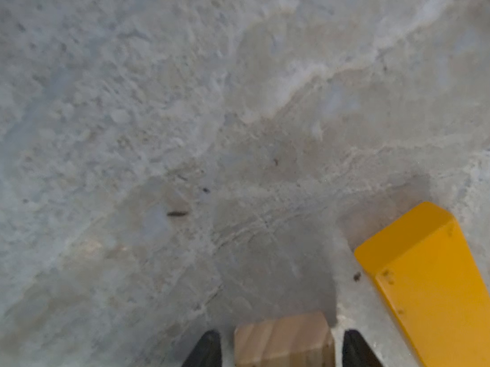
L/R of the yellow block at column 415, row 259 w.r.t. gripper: right
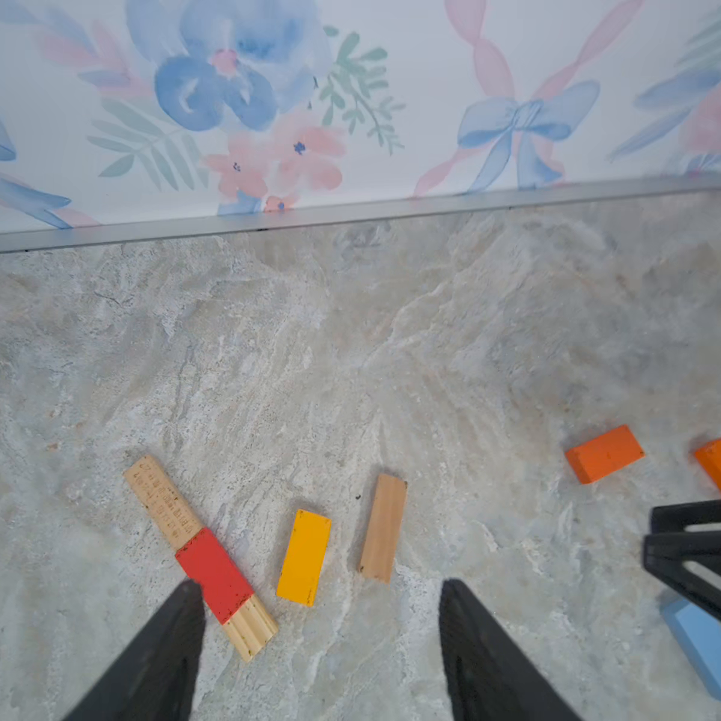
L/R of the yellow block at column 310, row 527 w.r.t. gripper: left
